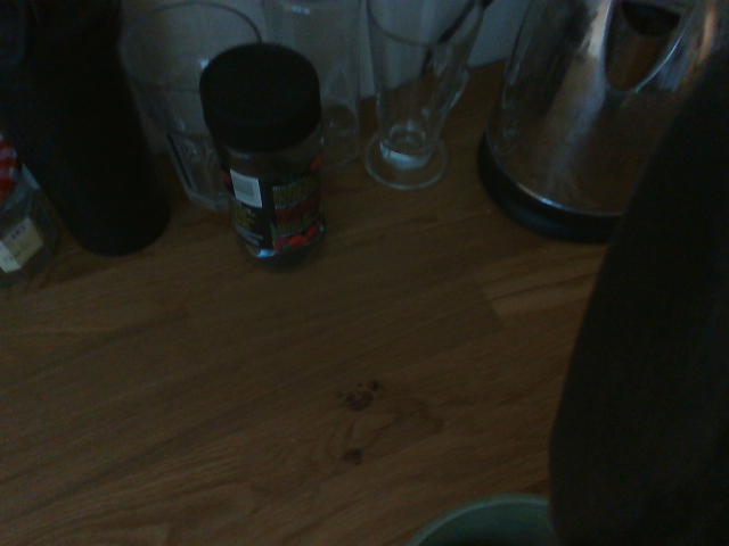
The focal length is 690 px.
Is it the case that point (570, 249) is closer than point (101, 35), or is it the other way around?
point (101, 35)

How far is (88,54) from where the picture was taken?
0.408 meters

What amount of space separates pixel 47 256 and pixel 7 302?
1.73 inches

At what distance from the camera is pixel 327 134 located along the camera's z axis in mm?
573

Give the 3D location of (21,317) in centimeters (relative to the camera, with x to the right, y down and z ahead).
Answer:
(-25.0, 3.7, 50.6)

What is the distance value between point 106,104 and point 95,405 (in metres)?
0.201

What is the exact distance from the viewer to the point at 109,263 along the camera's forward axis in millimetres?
538

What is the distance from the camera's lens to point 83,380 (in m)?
0.481

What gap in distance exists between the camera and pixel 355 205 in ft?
1.917

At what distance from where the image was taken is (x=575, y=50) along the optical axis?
47.3cm

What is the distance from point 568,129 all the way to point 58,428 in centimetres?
41.5

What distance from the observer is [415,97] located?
533mm

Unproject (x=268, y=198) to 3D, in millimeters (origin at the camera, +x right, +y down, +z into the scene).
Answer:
(-66, -46, 465)

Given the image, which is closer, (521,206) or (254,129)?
(254,129)

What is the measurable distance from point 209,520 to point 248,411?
0.244 feet

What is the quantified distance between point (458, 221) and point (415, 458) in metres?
0.209

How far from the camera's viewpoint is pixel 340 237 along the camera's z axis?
565mm

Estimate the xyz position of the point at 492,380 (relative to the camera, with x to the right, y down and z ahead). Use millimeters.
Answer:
(92, 83, 501)

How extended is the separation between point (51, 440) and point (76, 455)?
0.068ft

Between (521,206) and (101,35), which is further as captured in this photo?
(521,206)

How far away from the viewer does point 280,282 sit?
53.6 cm
